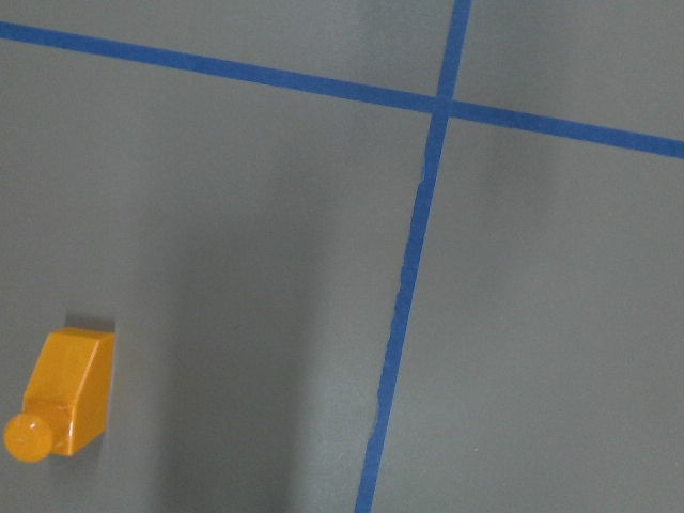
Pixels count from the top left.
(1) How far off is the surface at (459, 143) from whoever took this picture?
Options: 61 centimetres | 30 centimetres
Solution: 30 centimetres
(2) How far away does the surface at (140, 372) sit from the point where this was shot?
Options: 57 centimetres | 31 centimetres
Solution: 31 centimetres
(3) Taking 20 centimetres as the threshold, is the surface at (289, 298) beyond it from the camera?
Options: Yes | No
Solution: Yes
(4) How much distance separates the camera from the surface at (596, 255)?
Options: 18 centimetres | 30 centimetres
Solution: 30 centimetres
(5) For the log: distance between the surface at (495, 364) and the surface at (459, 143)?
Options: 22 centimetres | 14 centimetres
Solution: 14 centimetres
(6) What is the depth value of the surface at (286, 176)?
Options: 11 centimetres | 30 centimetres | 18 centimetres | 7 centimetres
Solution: 30 centimetres
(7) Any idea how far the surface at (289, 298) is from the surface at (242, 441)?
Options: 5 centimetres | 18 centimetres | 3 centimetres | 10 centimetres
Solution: 10 centimetres
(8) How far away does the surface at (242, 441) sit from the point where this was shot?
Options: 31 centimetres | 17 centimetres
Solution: 31 centimetres
